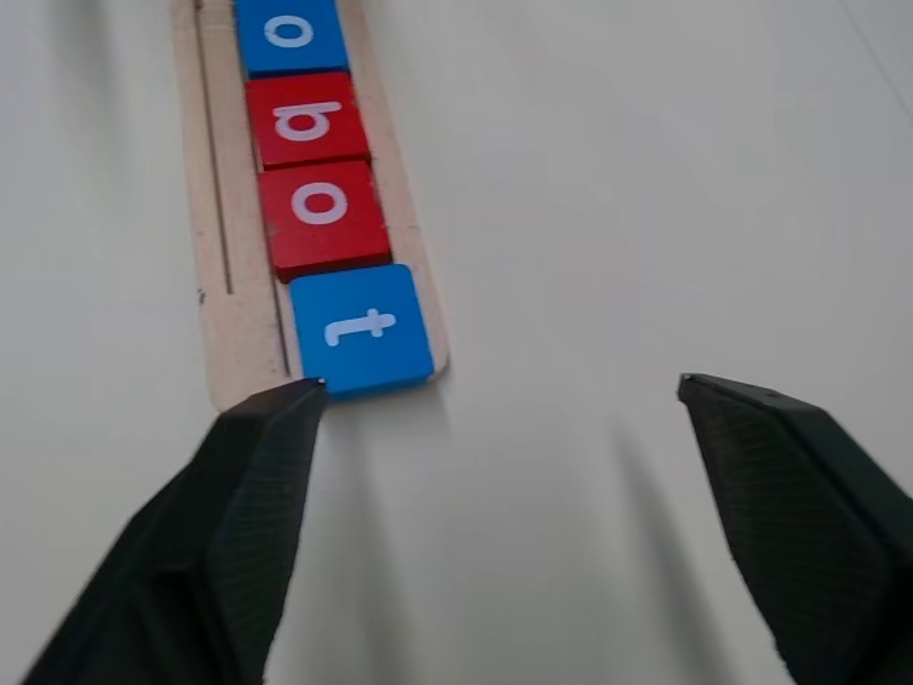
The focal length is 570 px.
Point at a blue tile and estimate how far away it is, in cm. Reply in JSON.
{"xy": [363, 338], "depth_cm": 14.6}
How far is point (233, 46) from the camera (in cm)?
17.2
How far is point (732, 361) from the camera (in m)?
0.18
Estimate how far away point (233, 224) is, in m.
0.15
